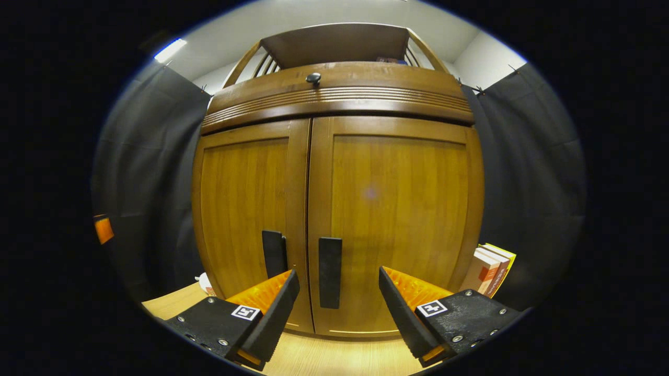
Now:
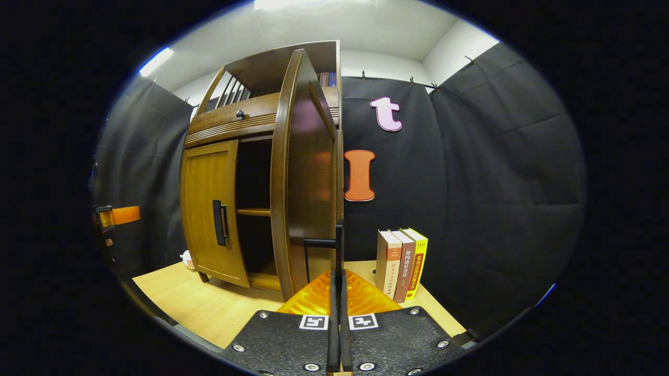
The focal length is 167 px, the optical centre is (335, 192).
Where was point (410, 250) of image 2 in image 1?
[504, 269]
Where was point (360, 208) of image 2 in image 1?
hidden
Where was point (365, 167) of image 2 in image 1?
hidden
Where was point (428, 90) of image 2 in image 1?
[475, 92]
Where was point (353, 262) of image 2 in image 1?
hidden
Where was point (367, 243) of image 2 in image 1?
hidden
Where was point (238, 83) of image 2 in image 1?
[274, 64]
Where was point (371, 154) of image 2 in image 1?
hidden
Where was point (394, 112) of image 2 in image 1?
hidden
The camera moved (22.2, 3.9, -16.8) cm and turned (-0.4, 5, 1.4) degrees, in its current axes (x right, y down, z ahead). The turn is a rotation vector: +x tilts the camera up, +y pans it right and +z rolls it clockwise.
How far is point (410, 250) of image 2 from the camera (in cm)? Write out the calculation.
Same point in image 1: (504, 269)
Lens distortion: too large to triangulate
Depth by eye ≈ 43.5 cm
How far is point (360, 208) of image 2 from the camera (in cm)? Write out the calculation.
Same point in image 1: hidden, so can't triangulate
Depth by eye ≈ 96.0 cm
